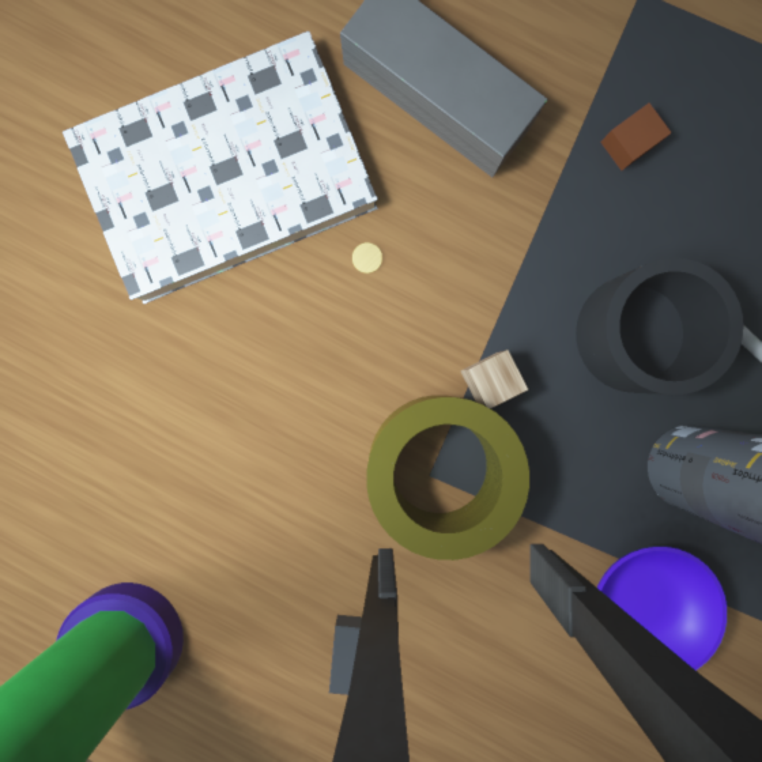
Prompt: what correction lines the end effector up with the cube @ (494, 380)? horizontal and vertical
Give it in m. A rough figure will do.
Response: 0.06 m right / 0.06 m up

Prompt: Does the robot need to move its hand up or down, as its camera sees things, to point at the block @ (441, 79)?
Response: Up

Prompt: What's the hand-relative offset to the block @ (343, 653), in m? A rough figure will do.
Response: 0.05 m left / 0.15 m down / 0.19 m forward

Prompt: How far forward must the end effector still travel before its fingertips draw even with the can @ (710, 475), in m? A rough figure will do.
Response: 0.14 m

